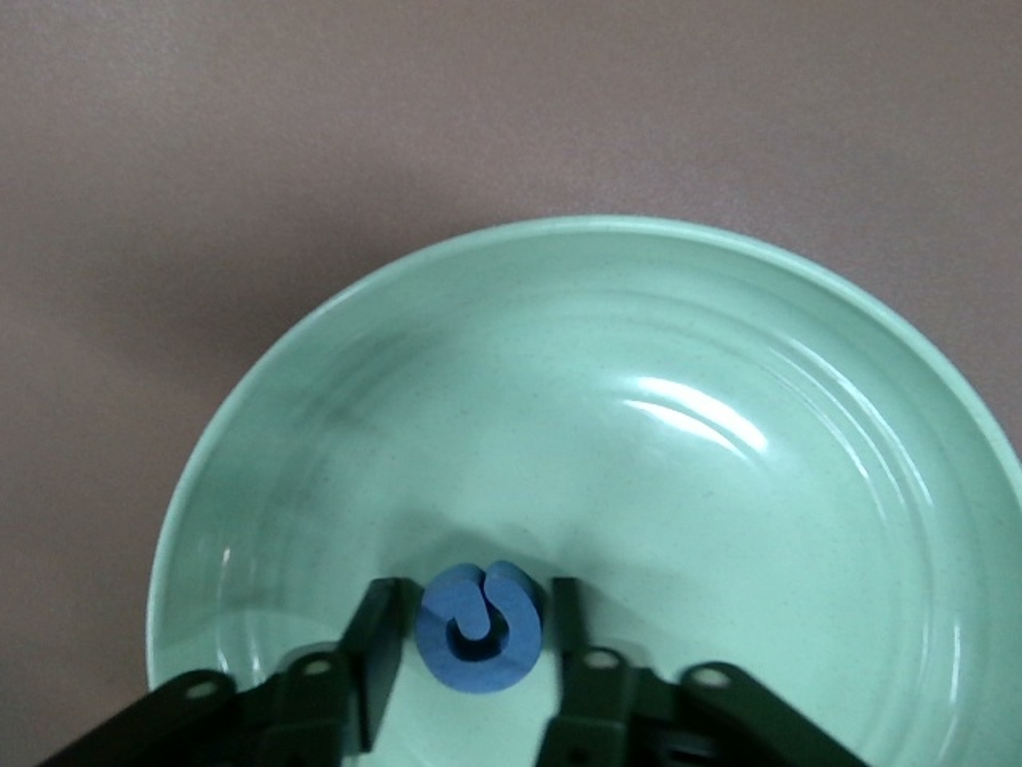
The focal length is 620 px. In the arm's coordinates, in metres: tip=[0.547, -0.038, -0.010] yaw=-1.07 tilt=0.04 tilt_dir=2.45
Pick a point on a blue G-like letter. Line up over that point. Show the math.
Blue G-like letter: pixel (475, 631)
Where the gripper would land: (474, 611)
Offset right in the picture ≈ 0.002 m
Offset up in the picture ≈ 0.004 m
Picture right, in the arm's axes = (cos(yaw), sin(yaw)) = (cos(-1.07), sin(-1.07)) = (0.480, -0.877)
Picture up, in the arm's axes = (-sin(yaw), cos(yaw)) = (0.877, 0.480)
Move = offset right × picture right + offset up × picture up = 0.002 × (0.480, -0.877) + 0.004 × (0.877, 0.480) = (0.004, 0.000) m
Goal = tip + move = (0.547, -0.038) + (0.004, 0.000) = (0.551, -0.038) m
Length of the move = √(0.004² + 0.000²) = 0.004 m
Lined up already (within 0.02 m)? 0.004 < 0.02, so yes
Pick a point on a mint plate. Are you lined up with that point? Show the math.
Mint plate: pixel (671, 416)
Where the gripper would land: (474, 611)
Offset right in the picture ≈ 0.049 m
Offset up in the picture ≈ 0.054 m
Picture right, in the arm's axes = (cos(yaw), sin(yaw)) = (cos(-1.07), sin(-1.07)) = (0.480, -0.877)
Picture up, in the arm's axes = (-sin(yaw), cos(yaw)) = (0.877, 0.480)
Move = offset right × picture right + offset up × picture up = 0.049 × (0.480, -0.877) + 0.054 × (0.877, 0.480) = (0.071, -0.017) m
Goal = tip + move = (0.547, -0.038) + (0.071, -0.017) = (0.618, -0.055) m
Length of the move = √(0.071² + (-0.017)²) = 0.073 m
Lined up (within 0.02 m)? 0.073 ≥ 0.02, so no
